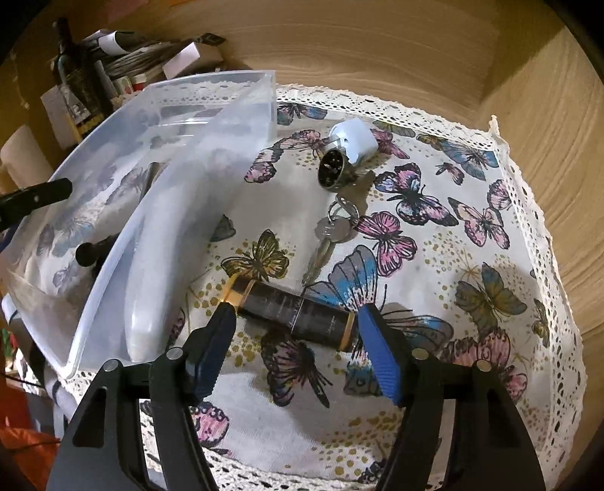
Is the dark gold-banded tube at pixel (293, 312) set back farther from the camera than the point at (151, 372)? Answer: Yes.
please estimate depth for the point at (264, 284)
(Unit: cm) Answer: 14 centimetres.
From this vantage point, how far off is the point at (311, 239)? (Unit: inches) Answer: 6 inches.
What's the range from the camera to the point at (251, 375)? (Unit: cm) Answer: 11 centimetres.
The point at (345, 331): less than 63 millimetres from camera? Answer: No.
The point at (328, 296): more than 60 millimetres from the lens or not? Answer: Yes.
